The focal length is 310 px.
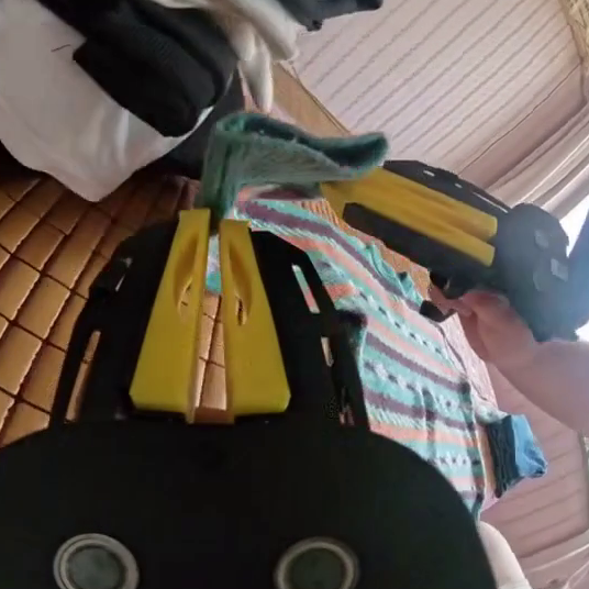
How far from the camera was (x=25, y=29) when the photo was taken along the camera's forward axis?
3.19 inches

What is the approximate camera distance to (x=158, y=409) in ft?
0.21

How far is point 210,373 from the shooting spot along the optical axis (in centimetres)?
26.3

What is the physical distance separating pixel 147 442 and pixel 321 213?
61.5 cm

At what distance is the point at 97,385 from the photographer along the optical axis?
0.201 ft

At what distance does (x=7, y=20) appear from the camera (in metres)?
0.07

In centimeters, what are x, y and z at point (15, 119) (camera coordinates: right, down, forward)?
(-16.3, -9.6, 11.1)

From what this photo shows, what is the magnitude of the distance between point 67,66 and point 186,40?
0.241ft

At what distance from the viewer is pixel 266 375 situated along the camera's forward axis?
7.4 cm

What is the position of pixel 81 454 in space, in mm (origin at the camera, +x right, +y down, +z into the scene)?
(-36, 33, 46)

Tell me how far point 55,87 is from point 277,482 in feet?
0.68

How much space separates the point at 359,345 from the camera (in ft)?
1.47

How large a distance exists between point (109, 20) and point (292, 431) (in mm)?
185

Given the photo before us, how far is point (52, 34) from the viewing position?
0.09 metres

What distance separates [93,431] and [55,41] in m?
0.19

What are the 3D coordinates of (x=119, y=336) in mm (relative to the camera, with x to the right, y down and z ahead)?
(-43, 13, 70)

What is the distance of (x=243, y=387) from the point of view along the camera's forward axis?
0.233 ft
